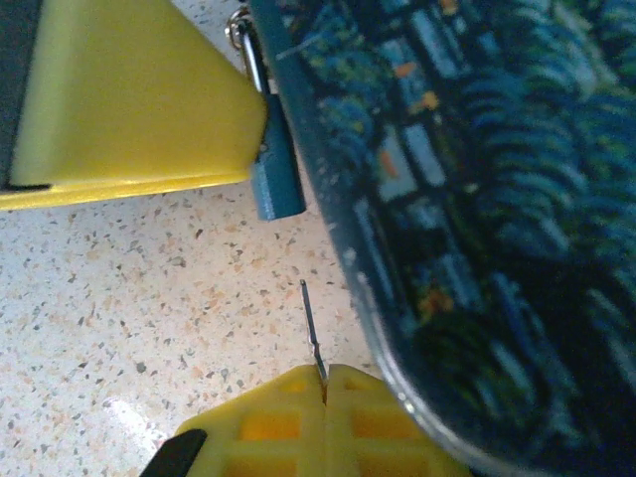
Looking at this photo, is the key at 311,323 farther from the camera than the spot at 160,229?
nope
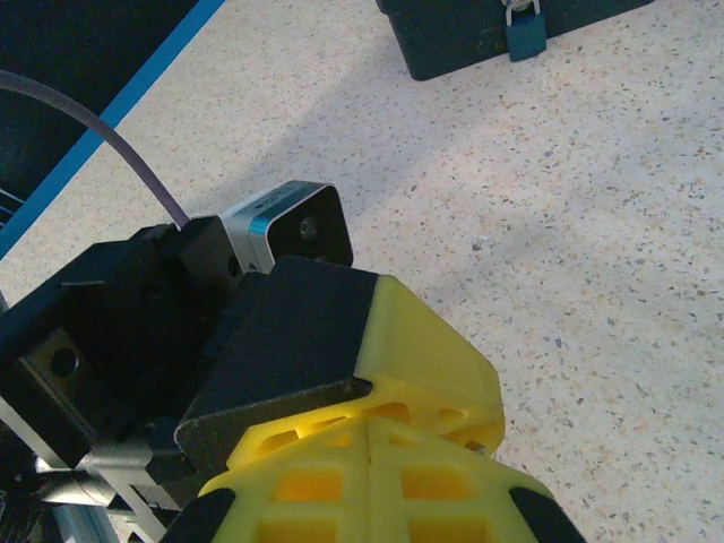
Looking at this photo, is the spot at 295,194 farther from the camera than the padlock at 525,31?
nope
